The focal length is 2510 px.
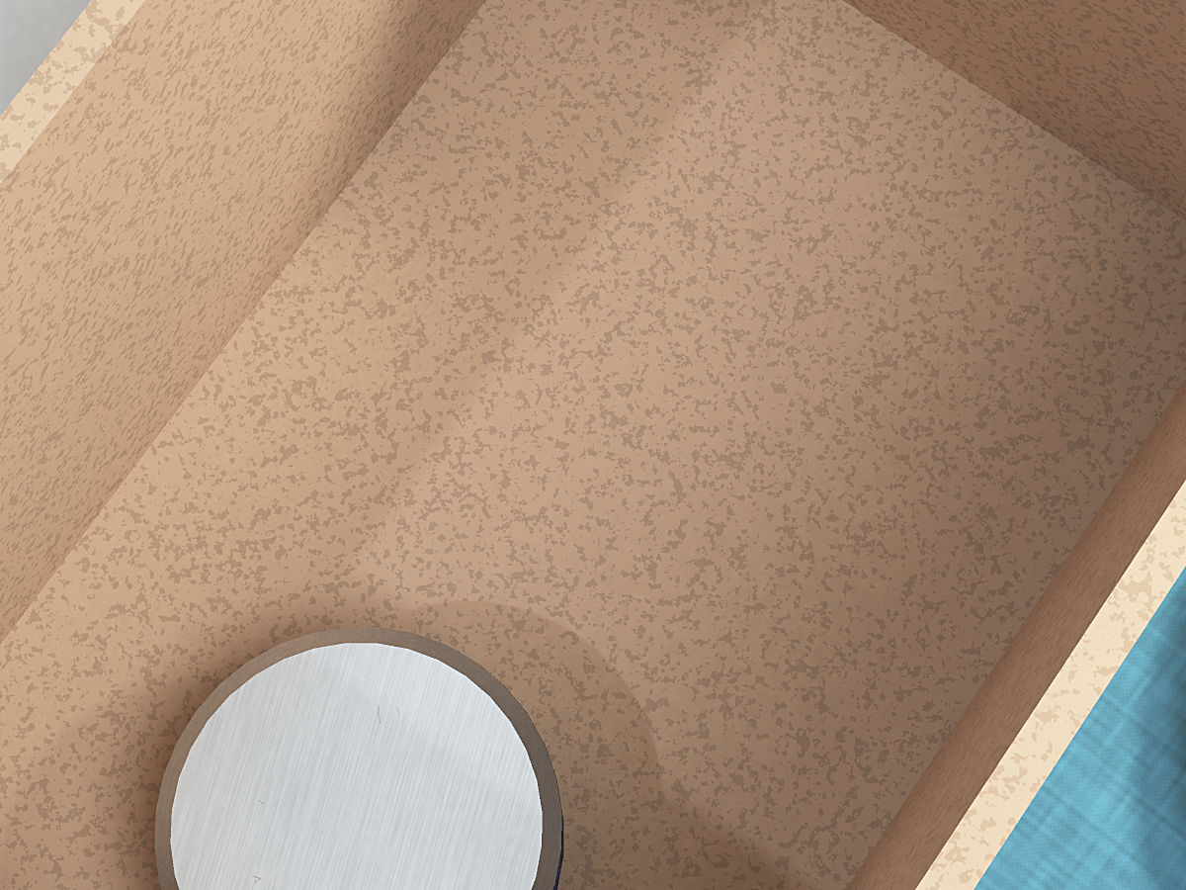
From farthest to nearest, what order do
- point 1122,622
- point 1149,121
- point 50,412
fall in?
1. point 1149,121
2. point 50,412
3. point 1122,622

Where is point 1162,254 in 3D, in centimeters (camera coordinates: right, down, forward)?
(13.2, -4.4, 58.2)

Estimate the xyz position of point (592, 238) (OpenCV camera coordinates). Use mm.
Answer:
(0, -48, 583)

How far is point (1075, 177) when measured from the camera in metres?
0.586

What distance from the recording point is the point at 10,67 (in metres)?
0.597

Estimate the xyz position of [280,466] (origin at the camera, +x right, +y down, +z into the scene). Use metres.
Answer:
(-0.071, 0.005, 0.571)

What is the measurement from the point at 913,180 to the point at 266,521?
17.0 centimetres

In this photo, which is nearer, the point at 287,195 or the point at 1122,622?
the point at 1122,622

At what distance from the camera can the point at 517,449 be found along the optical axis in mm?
572

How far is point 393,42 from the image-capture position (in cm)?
55.2

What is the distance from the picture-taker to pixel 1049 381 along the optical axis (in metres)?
0.575

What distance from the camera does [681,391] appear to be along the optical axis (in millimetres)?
575

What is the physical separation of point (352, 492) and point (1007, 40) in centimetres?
17.9

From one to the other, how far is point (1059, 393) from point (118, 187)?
0.750 feet

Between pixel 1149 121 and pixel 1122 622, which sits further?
pixel 1149 121

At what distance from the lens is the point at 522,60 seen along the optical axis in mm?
593

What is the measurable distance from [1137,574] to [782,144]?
216 millimetres

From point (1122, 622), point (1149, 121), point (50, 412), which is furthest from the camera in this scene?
point (1149, 121)

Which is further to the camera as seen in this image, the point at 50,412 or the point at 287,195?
the point at 287,195

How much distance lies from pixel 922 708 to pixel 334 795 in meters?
0.133

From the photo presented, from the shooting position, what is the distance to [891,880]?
0.442 m

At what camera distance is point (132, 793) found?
0.555 meters

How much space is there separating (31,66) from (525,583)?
0.172 m
